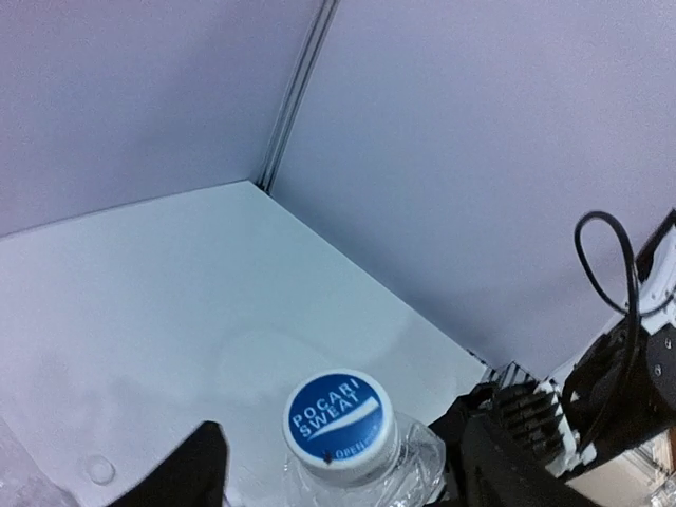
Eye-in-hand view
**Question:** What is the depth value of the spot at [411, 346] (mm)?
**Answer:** 607 mm.

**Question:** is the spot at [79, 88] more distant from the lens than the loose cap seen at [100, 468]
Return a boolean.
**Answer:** True

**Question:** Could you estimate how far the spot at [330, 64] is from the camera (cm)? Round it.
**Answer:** 70 cm.

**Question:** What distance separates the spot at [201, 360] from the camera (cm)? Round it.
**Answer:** 45 cm.

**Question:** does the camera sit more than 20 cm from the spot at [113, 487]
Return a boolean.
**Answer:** True

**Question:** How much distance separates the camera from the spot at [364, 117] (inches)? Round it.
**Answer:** 27 in.

